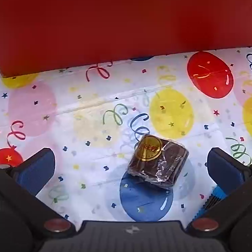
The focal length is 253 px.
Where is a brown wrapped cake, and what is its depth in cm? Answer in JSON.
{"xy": [157, 160], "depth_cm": 16.1}
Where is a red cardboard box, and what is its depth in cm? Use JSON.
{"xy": [134, 14], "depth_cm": 18.2}
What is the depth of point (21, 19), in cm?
16.3
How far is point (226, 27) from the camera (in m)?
0.215
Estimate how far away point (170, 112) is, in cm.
20.8
